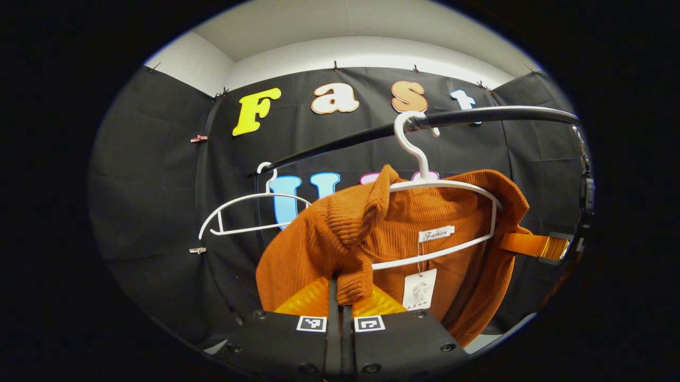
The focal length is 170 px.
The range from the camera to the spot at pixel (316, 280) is 11.9 centimetres.
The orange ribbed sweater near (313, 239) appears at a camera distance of 13.6 centimetres.
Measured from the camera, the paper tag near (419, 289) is 17.6 centimetres away.
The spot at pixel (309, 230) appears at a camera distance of 14.0 centimetres.
